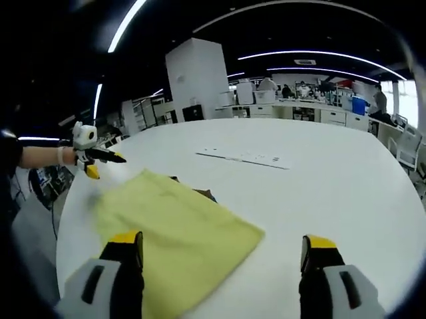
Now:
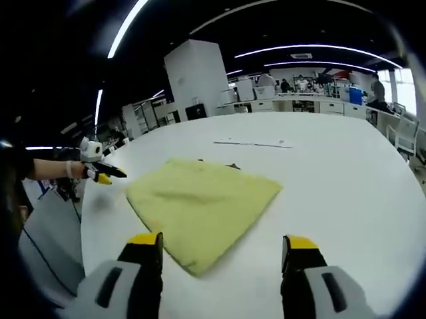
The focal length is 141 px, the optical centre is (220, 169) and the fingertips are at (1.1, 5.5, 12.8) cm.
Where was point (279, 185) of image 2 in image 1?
[260, 233]
